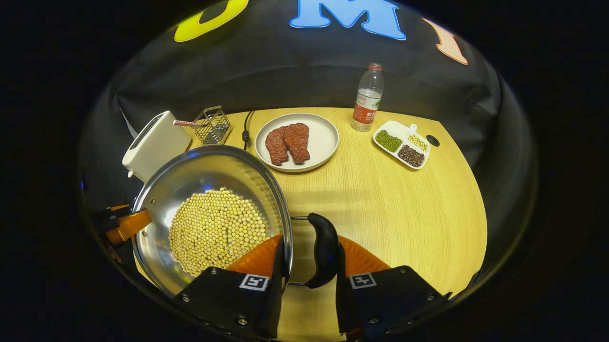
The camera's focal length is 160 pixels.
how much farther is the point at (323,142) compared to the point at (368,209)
0.100 metres
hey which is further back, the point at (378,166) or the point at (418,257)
The point at (378,166)
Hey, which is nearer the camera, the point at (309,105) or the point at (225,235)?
The point at (225,235)
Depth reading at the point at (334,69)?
0.351 metres
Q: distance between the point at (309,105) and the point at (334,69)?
0.173 metres
